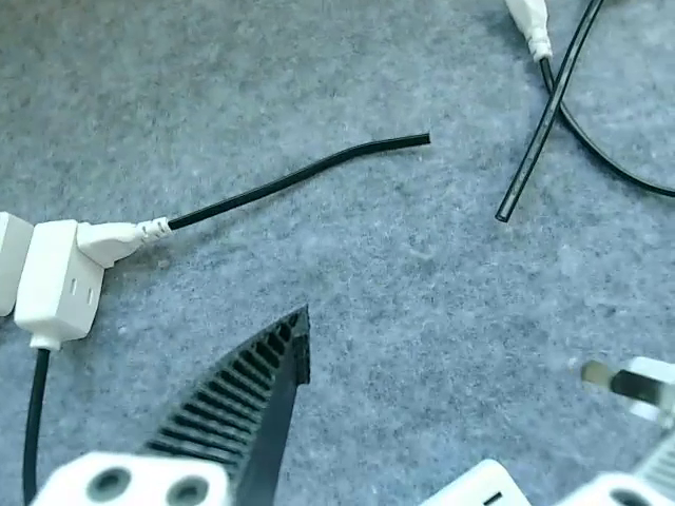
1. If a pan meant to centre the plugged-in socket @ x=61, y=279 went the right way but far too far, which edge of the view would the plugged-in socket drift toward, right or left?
right
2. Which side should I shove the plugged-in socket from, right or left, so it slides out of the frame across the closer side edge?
right
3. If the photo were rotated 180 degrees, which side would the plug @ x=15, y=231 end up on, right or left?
right
